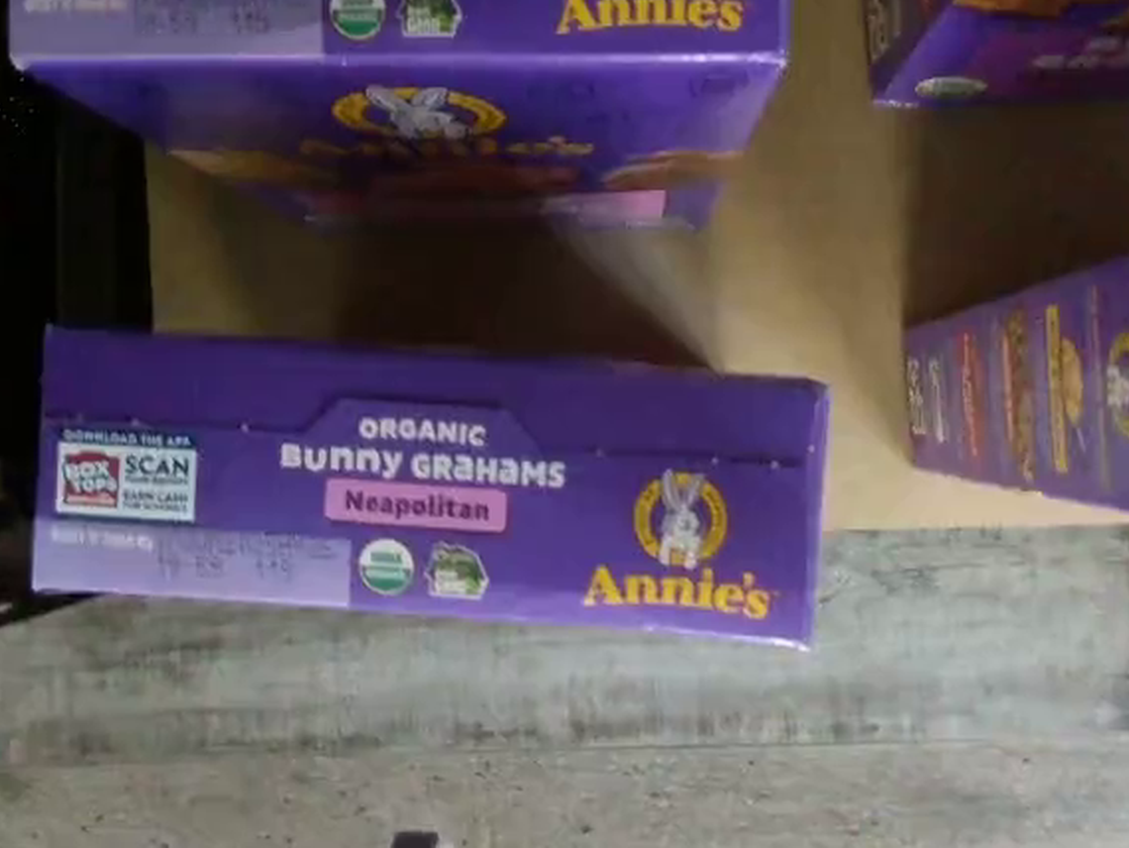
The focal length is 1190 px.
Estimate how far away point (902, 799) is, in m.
0.46
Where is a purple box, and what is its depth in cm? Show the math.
Location: (214, 470)
Edge pixels: (42, 456), (818, 512)
Span in the image = sqrt((818 - 42)^2 + (512 - 456)^2) = 778 px
Real span: about 13.4 cm
Depth = focal length * real span / span in the image = 1190 * 13.4 / 778 = 20.5 cm
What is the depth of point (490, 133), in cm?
25.2
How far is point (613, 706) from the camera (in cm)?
47.2
